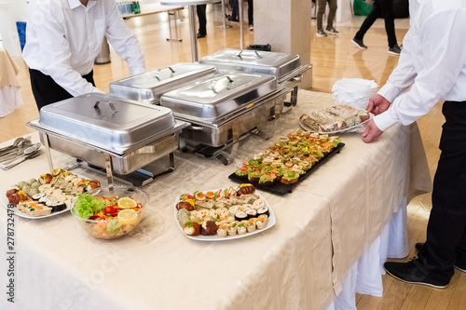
Is the black serving tray located at (283,186) farther from the camera than the black trousers located at (50,87)? Write 1 for yes and 0 for no. Answer: 0
Please give distance of the black serving tray located at (283,186) from the glass bowl of salad located at (110,210). Round it. Answer: 0.7 meters
Estimate the distance from the camera to the glass bowl of salad located at (110,210). Round it. Answer: 2.5 meters
How far into the scene is point (445,221), counting from the camera? Round it. Answer: 3.2 meters
For this image, determine the depth of point (369,199). Round it. Answer: 3.0 meters
What's the z-distance of point (215,126) from the camera? Round it. Answer: 2.8 meters
